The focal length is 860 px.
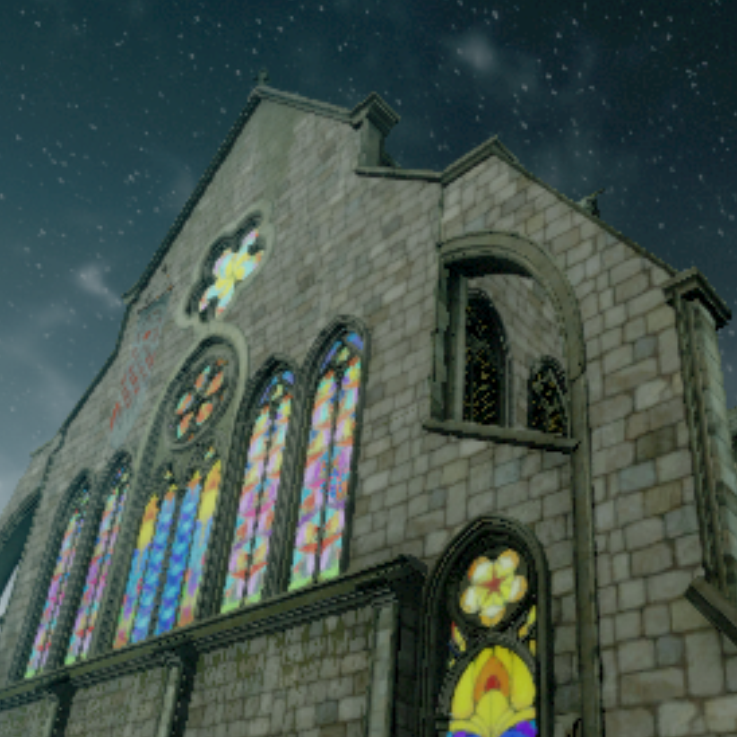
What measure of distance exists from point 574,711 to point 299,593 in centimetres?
583

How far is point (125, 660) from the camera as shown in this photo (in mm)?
17958

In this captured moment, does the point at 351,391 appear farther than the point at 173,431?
Yes

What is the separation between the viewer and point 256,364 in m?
21.7

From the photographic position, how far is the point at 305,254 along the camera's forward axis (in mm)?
22821

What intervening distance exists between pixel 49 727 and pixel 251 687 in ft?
22.4

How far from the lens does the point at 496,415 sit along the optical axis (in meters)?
18.5

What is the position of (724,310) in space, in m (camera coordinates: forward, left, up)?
(13.26, -5.32, 0.78)

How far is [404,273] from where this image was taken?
62.2ft

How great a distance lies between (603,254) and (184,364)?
13539 mm

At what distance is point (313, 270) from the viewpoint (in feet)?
72.2

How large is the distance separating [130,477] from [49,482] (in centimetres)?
535

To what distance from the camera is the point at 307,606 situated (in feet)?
48.1

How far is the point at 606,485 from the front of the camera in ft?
39.6

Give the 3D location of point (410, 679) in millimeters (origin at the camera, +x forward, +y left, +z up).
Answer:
(12510, -645, -4730)

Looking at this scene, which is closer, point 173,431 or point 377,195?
point 377,195

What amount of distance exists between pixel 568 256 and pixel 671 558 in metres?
6.21

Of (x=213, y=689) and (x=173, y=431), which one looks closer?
(x=213, y=689)

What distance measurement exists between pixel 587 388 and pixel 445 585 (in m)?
3.75

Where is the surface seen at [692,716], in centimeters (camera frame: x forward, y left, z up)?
(941, -375, -400)

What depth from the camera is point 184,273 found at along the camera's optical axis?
28.3 meters

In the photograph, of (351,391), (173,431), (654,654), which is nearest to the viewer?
(654,654)

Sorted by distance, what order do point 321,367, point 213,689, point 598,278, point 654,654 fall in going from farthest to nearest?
point 321,367 > point 213,689 > point 598,278 > point 654,654
